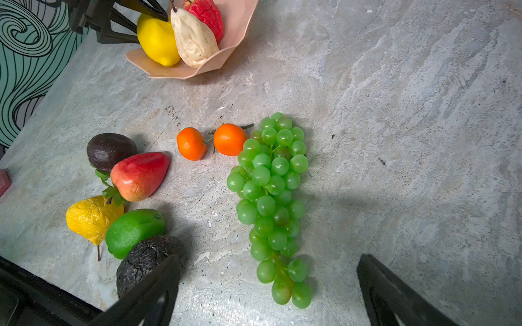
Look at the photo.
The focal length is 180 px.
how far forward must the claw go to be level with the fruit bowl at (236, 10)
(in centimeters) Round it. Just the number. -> 37
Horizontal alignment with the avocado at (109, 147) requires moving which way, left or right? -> left
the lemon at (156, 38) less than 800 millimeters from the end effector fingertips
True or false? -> true
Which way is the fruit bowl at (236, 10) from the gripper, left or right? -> left
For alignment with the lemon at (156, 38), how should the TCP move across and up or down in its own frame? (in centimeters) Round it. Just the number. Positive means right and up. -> -18, 12
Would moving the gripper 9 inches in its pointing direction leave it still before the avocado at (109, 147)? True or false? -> false
